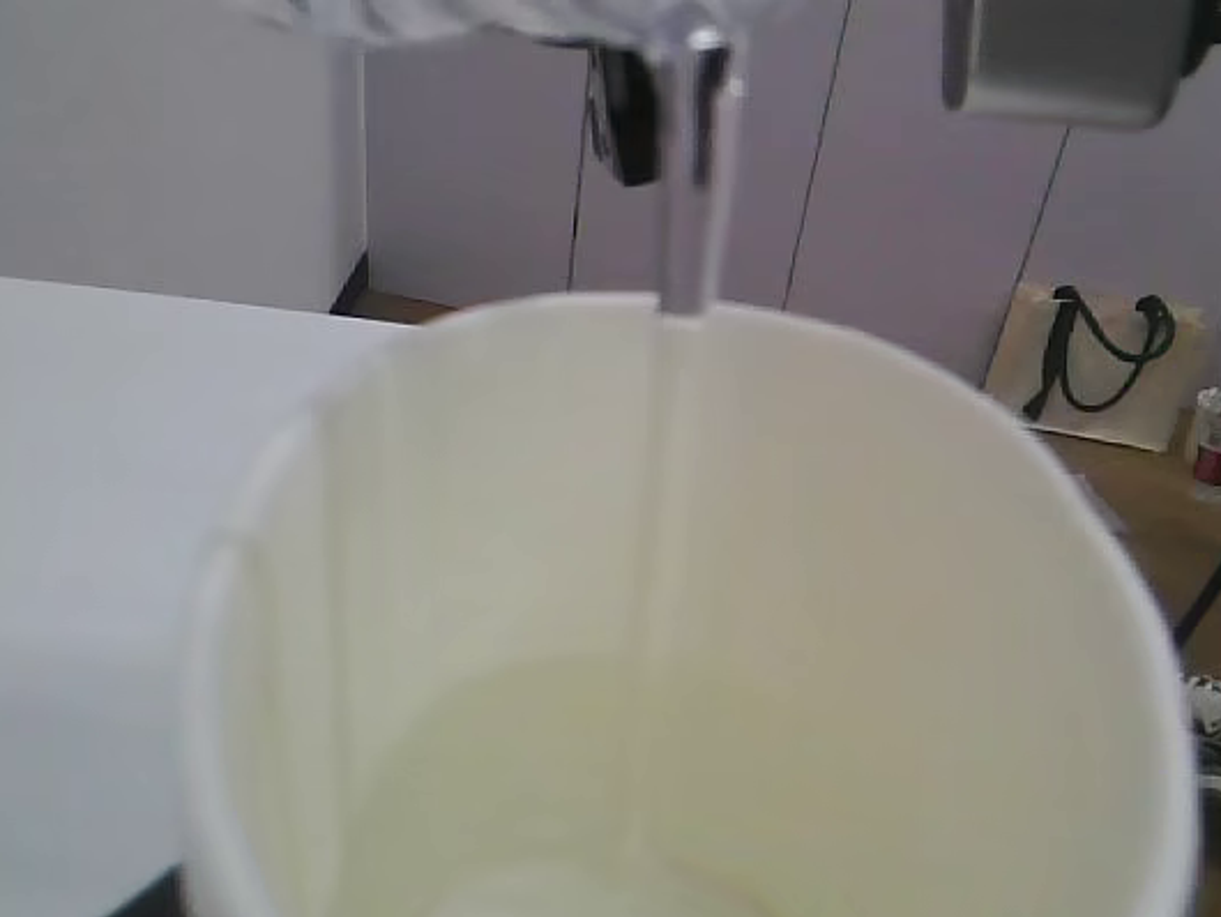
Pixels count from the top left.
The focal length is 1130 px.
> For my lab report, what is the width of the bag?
0.27 m.
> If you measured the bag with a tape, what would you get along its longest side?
0.38 m.
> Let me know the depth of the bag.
2.16 m.
